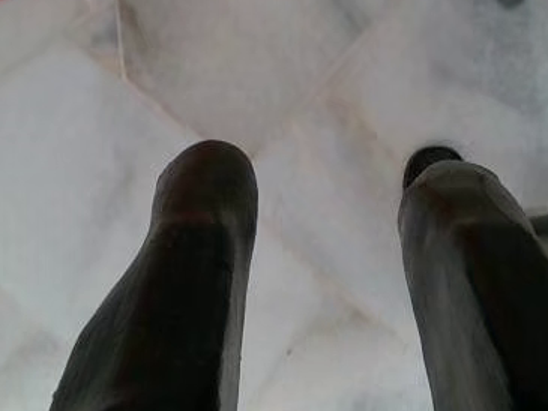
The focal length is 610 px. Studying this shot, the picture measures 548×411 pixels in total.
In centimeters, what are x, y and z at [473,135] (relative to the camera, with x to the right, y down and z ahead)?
(20.9, -7.4, 63.5)

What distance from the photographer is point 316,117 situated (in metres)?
0.656

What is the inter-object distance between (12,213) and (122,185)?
14.0 centimetres

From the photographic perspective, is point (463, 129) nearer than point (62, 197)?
Yes

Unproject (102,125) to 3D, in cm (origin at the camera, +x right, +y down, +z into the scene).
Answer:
(-19.7, -9.2, 69.1)

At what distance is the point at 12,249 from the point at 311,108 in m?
0.387

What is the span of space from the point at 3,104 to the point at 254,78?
11.74 inches

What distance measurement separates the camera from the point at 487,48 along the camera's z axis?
0.626 metres

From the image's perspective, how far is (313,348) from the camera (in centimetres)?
67.4

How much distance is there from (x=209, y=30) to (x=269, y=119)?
0.391 feet

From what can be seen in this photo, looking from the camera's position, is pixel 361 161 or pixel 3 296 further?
pixel 3 296

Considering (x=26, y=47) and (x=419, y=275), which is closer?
(x=419, y=275)

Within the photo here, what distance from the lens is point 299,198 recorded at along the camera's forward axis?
0.665 meters

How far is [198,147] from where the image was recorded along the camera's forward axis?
100 millimetres

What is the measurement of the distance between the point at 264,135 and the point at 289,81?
0.212 feet

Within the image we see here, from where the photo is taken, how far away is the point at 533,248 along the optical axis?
76mm

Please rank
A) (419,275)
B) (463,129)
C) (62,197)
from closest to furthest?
(419,275) → (463,129) → (62,197)

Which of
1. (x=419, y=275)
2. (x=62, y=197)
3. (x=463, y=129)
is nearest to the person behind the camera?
(x=419, y=275)

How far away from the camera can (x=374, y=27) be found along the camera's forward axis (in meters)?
0.640

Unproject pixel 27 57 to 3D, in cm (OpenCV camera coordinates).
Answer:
(-28.7, -17.2, 69.6)

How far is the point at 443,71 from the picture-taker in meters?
0.634

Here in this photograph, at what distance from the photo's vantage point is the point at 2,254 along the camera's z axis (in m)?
0.724

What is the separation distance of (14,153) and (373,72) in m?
0.423
